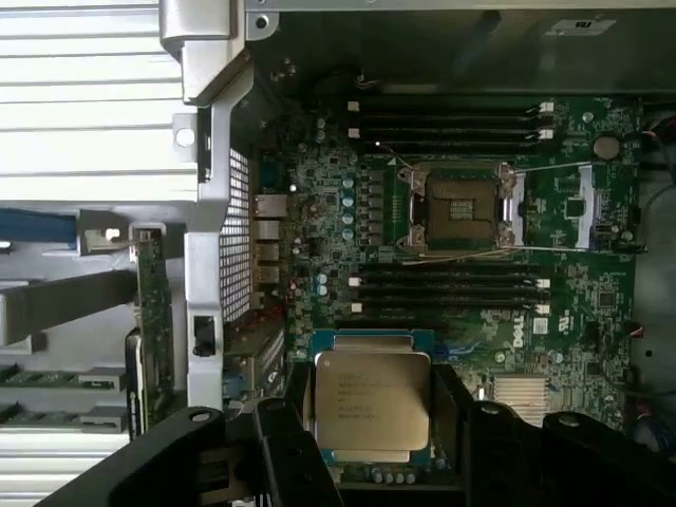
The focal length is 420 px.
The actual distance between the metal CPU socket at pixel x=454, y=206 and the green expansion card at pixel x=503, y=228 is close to 4 cm.
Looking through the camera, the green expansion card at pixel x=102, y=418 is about 35 cm away.
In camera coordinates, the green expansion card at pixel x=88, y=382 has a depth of 35 cm.
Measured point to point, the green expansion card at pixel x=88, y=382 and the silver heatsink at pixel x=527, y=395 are 37 cm apart.
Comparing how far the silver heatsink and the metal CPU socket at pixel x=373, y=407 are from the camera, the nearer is the metal CPU socket.
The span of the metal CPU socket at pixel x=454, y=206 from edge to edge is 7 cm.
